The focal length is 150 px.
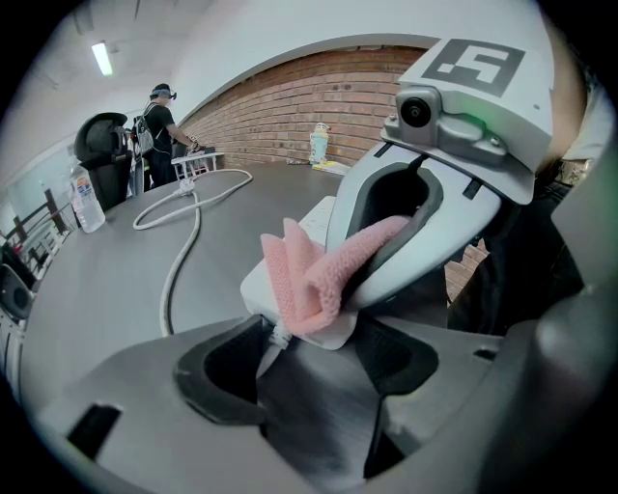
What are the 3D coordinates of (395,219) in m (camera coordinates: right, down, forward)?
(0.068, -0.021, 0.106)

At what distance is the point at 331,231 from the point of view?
0.364 feet

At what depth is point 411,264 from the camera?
3.00 inches

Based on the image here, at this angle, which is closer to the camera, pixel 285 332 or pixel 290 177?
pixel 285 332

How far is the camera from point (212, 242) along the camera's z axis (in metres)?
0.177

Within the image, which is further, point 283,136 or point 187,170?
point 187,170

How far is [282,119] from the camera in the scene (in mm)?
829

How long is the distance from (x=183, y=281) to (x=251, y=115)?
1.483 meters

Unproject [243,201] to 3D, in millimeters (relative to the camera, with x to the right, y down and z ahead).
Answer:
(-142, -95, 290)

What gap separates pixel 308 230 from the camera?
163mm

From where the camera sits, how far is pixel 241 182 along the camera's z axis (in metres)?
0.378

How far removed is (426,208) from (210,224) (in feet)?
0.893

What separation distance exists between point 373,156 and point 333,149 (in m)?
0.801

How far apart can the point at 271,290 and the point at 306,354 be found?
0.054 metres

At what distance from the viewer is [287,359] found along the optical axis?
0.088m

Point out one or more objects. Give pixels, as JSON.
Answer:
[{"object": "pink cloth", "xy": [309, 280]}]

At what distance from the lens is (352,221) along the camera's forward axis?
0.105m

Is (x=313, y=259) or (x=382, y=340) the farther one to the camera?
(x=313, y=259)
